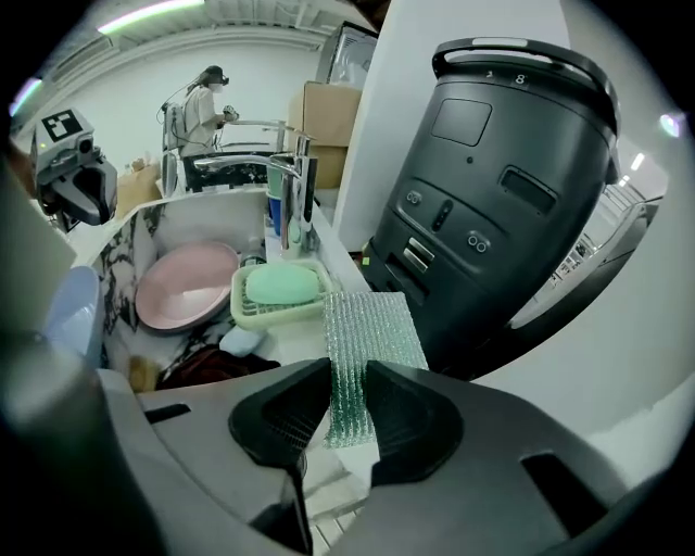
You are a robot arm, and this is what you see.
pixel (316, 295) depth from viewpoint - 189 mm
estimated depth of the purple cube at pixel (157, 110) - Not in this picture
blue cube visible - No
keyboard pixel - No keyboard in this image
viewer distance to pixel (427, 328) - 491 mm
